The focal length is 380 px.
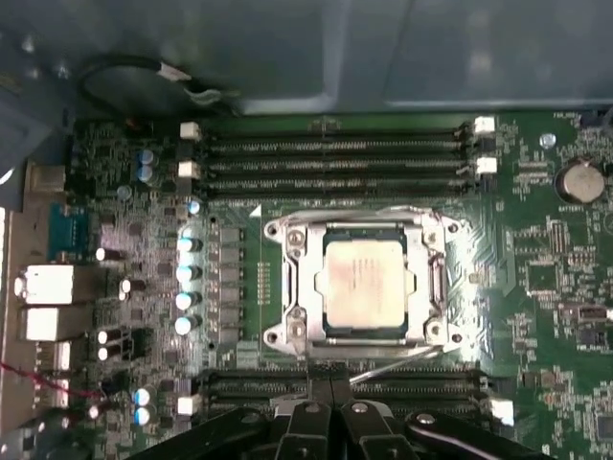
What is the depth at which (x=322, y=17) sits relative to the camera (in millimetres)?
132

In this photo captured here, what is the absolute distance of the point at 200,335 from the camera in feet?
0.65

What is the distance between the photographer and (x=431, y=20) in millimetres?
131

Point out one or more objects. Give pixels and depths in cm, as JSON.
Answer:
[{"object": "metal-framed socket", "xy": [287, 321], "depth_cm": 19.1}, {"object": "cpu", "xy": [367, 286], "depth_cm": 18.9}, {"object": "green motherboard", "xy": [546, 287], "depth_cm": 19.4}]

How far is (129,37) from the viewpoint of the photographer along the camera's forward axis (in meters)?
0.14

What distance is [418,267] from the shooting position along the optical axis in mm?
190

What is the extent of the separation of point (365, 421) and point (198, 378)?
10.5 centimetres

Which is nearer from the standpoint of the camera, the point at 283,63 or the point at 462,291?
the point at 283,63

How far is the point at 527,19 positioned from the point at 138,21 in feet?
0.45

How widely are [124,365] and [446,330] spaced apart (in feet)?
0.55

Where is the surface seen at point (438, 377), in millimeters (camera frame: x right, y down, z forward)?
(67, 72, 189)

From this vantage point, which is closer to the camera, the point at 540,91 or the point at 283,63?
the point at 283,63

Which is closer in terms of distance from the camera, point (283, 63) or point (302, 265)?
point (283, 63)

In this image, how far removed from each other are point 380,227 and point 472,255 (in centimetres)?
5.0

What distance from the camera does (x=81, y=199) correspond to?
206 mm

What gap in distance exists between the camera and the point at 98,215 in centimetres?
20.6

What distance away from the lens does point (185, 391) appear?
0.18m

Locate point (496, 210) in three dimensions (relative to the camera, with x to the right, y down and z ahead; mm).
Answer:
(101, -12, 198)
